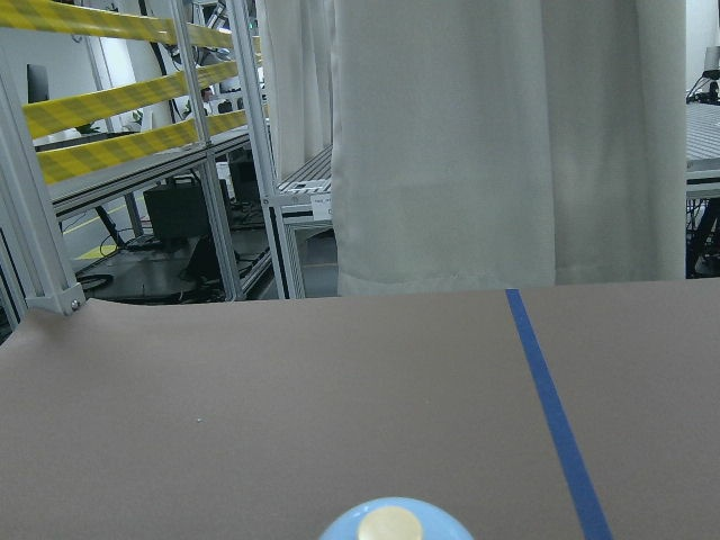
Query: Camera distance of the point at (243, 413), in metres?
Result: It's roughly 0.314 m from the lens.
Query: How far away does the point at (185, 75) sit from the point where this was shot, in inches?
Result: Approximately 79.1 in.
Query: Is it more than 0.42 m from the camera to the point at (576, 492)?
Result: No
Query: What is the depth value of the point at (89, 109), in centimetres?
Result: It's 148.3 cm away.
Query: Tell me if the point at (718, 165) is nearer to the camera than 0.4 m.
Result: No
